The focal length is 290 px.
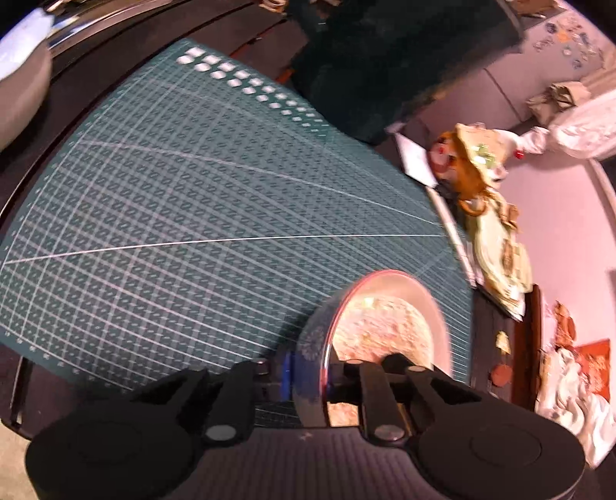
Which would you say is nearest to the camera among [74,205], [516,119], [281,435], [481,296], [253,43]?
[281,435]

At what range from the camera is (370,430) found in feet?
0.204

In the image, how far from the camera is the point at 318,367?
0.105m

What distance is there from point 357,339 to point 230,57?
279 millimetres

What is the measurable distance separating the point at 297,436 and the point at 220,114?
0.732 feet

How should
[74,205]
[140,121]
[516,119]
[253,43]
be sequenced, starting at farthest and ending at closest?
[516,119] → [253,43] → [140,121] → [74,205]

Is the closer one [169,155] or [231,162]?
[169,155]

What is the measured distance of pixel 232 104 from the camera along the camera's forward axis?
0.200m

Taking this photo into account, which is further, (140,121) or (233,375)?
(140,121)

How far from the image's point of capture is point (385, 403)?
7.3 centimetres

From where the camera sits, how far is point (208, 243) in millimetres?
168

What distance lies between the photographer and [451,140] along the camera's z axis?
1.051ft

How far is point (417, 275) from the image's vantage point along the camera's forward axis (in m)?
0.275

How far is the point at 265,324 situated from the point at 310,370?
0.072 m

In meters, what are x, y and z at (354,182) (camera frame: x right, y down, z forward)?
(0.046, -0.094, 0.256)

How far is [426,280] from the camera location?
0.282 metres

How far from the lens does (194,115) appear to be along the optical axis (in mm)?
179

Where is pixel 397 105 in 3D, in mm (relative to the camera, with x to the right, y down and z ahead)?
(92, -177, 237)

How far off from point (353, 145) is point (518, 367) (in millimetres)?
730

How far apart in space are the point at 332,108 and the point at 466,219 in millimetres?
276

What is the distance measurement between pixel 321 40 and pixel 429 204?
0.233m

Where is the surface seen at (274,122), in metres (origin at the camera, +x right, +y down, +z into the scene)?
(-0.027, -0.139, 0.220)
